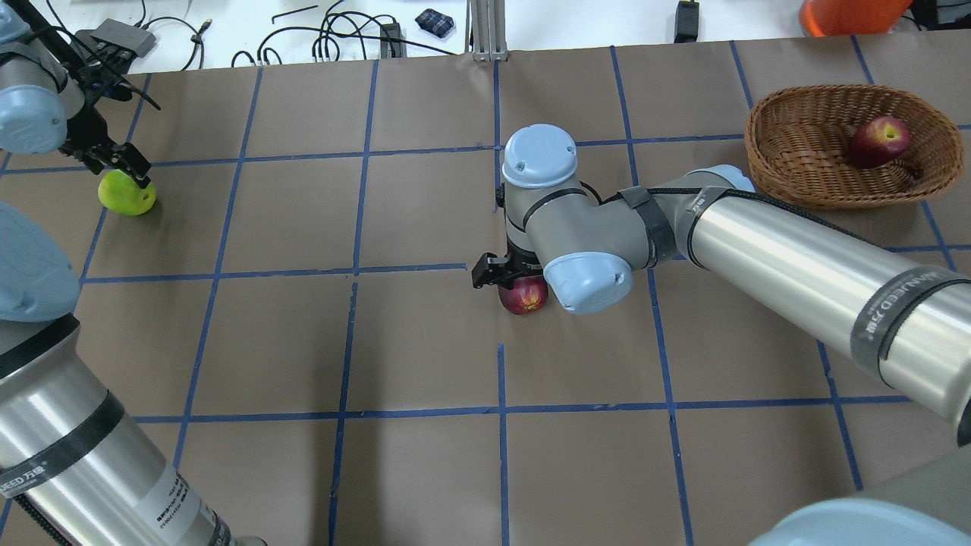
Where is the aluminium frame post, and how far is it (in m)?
(485, 30), 0.999 m
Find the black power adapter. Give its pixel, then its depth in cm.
(686, 14), 117.2 cm
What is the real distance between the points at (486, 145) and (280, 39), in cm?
62.5
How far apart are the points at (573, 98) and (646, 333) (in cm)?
48.3
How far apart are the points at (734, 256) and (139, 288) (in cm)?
92.3
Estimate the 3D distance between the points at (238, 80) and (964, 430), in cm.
121.4
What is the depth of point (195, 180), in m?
0.990
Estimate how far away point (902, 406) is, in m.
0.761
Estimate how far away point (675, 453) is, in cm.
74.7
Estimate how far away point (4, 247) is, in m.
0.369
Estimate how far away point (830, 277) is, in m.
0.354
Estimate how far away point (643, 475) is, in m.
0.740
